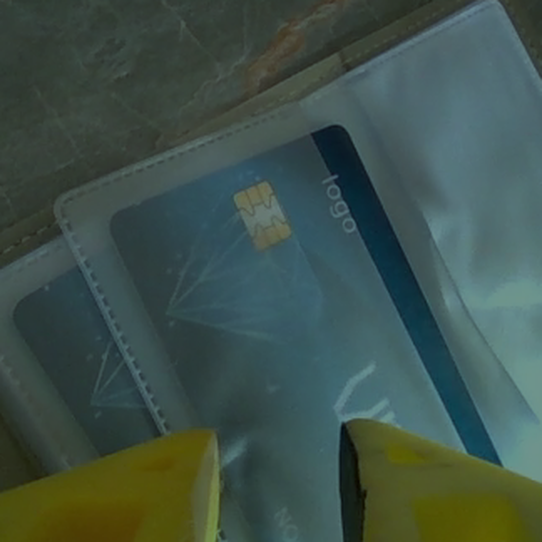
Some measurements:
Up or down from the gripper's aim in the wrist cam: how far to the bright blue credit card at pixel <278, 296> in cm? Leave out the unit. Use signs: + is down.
-0.9
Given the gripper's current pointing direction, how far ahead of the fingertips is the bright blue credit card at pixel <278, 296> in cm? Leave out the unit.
2.8
